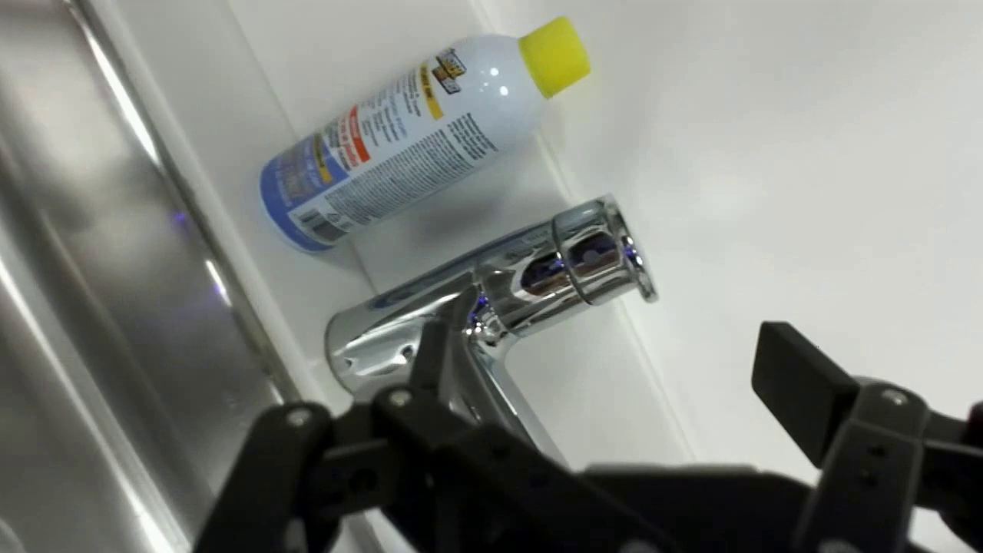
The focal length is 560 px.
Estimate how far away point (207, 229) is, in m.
0.310
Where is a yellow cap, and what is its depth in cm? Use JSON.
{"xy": [555, 57], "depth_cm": 28.7}
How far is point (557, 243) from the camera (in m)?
0.289
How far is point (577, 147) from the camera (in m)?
0.354
